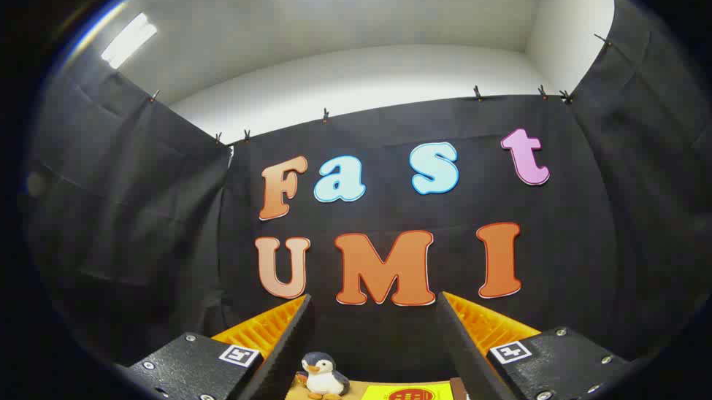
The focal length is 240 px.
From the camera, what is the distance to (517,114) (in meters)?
0.85

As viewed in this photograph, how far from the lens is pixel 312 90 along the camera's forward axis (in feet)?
5.80

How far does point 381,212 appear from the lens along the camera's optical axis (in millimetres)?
911

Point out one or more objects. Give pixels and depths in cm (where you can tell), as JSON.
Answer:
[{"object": "flat yellow box", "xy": [406, 399]}, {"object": "small plush penguin", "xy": [324, 377]}, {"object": "black cloth wall", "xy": [382, 342], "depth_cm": 73.0}]

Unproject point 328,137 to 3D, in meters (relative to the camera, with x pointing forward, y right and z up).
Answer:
(1.164, -0.139, 0.359)

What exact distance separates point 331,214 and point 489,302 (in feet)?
2.37

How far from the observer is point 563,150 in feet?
2.33

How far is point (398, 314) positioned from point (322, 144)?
3.077ft

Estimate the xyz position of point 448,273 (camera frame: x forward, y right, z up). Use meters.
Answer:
(0.745, 0.311, -0.291)

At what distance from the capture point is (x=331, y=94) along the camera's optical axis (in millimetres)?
1699

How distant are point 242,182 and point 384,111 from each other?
90.7 centimetres

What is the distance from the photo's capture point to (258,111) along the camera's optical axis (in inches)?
71.45

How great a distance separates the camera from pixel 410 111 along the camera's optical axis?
3.459 feet

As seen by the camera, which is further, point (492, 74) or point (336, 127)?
point (492, 74)

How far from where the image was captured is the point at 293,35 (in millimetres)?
1698

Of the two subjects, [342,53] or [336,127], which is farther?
[342,53]

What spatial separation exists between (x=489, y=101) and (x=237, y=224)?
1.47 meters

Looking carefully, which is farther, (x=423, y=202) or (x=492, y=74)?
(x=492, y=74)
